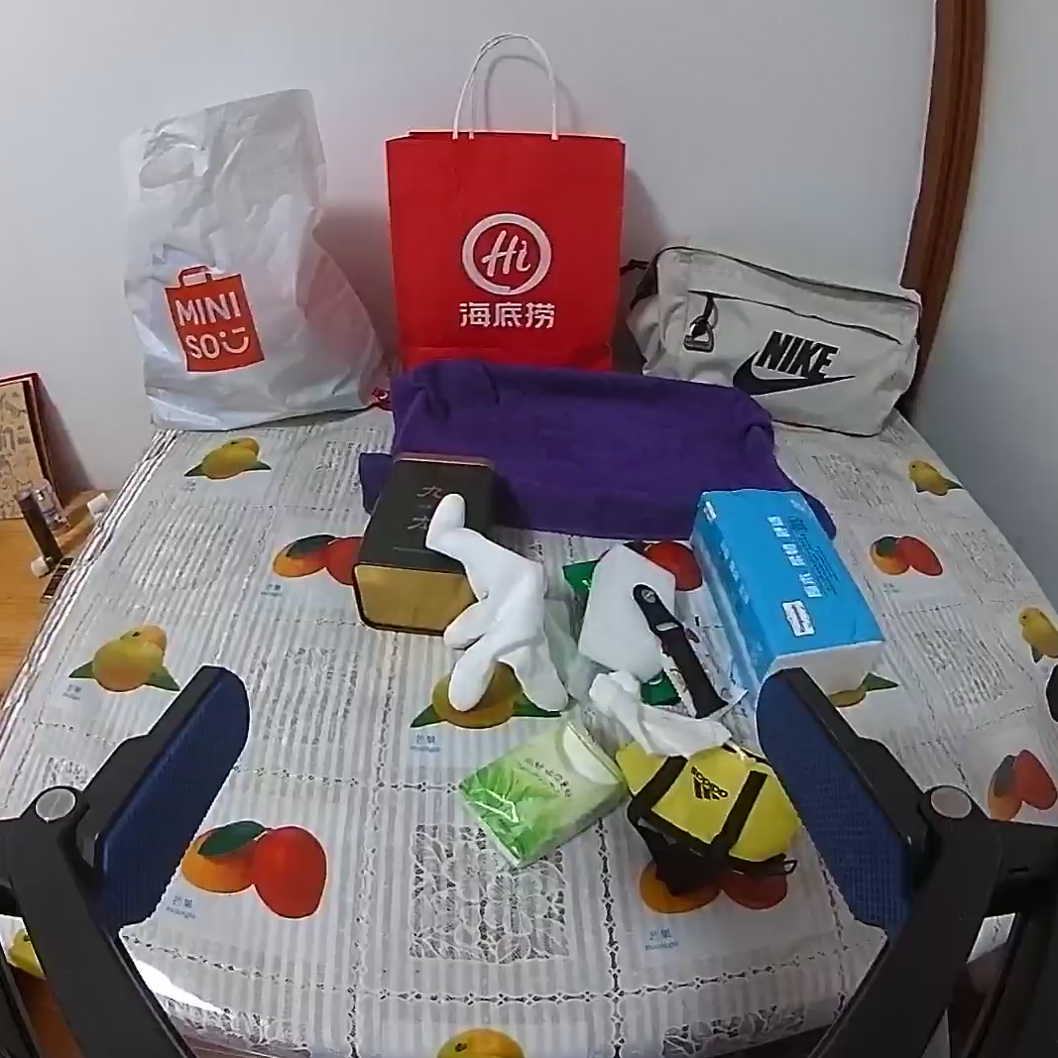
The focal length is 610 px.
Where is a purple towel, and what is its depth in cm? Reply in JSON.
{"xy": [605, 456], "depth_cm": 55.9}
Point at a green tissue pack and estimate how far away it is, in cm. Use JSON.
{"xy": [555, 782], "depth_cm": 28.2}
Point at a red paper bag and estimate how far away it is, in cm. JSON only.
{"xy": [501, 223], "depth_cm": 54.0}
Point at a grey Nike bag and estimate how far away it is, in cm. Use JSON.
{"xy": [820, 353], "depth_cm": 58.4}
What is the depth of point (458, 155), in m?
0.501
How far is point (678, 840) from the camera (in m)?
0.259
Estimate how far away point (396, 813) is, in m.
0.295
